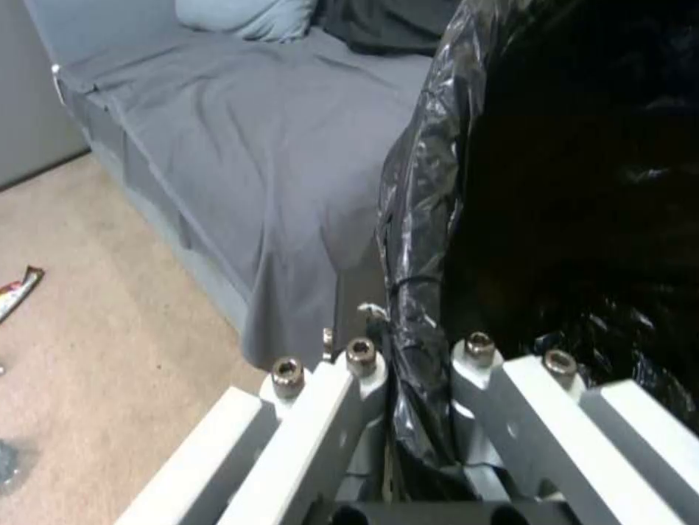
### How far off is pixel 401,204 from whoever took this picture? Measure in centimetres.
The camera is 10.9 cm from pixel 401,204.

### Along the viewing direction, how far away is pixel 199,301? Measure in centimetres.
Close to 80.1 cm.

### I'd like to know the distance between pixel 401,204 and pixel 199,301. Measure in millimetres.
About 778 mm.

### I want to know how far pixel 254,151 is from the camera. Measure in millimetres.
Its depth is about 505 mm.

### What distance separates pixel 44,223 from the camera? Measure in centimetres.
It's about 113.0 cm away.

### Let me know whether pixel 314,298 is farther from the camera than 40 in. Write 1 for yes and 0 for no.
0

